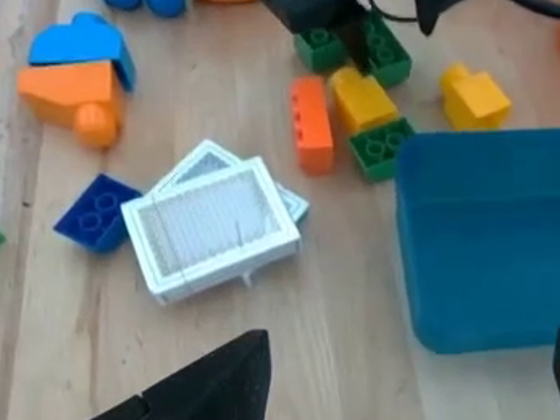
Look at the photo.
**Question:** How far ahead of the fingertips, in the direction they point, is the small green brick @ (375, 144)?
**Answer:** About 10.7 inches.

